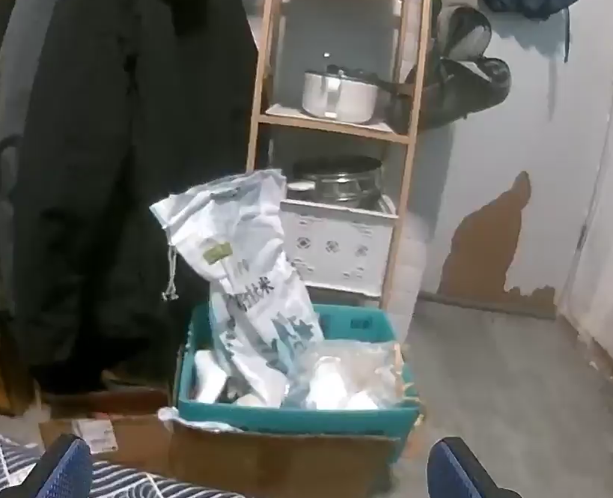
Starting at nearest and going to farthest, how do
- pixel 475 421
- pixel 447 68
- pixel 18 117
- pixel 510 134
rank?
pixel 18 117, pixel 447 68, pixel 475 421, pixel 510 134

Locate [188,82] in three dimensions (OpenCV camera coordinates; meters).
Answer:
(-0.189, -0.285, 0.724)

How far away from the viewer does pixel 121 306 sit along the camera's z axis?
72.0 centimetres

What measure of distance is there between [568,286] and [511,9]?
1.123 metres

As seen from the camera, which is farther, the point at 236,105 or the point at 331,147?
the point at 331,147

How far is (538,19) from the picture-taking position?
1.374 metres

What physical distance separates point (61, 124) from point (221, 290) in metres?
0.335

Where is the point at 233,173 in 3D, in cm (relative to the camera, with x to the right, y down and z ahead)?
(-12.8, -13.7, 81.3)

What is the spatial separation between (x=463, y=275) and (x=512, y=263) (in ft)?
0.701

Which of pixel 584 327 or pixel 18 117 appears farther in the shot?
pixel 584 327

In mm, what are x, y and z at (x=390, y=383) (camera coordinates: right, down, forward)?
(120, 184, 621)

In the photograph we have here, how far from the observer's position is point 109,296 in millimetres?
721

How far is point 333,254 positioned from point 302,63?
1.607 feet

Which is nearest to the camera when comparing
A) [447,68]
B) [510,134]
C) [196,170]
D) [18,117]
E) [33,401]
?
[18,117]

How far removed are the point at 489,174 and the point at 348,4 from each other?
886 millimetres

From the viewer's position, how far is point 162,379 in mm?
890

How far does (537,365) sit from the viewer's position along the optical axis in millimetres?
1453

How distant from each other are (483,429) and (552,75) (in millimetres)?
1254

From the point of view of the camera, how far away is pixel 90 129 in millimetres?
594

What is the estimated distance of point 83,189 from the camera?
59.9 centimetres

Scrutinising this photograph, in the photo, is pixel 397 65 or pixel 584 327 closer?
pixel 397 65

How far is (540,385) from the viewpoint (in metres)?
1.343

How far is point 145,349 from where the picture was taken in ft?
2.514
